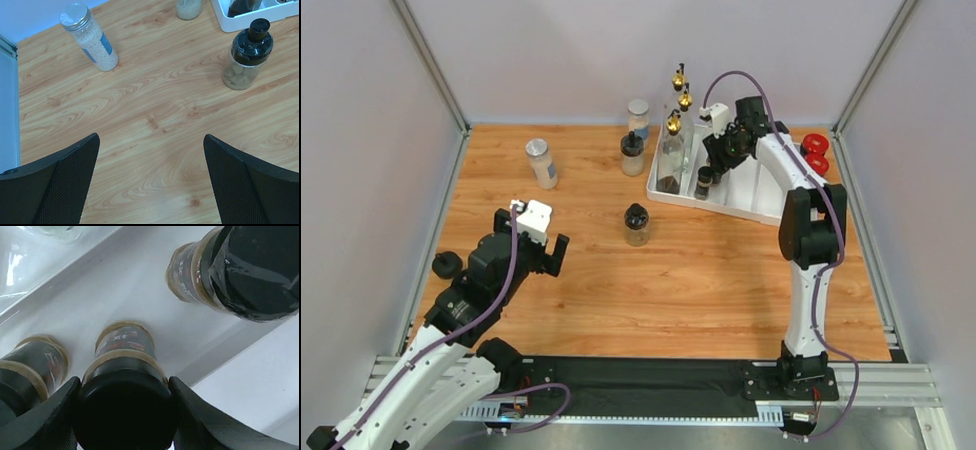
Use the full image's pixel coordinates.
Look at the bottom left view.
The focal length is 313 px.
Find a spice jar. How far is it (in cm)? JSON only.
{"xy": [122, 423], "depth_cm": 10.9}
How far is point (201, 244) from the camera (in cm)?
13.3
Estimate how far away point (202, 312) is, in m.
0.215
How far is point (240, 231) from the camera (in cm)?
10.4
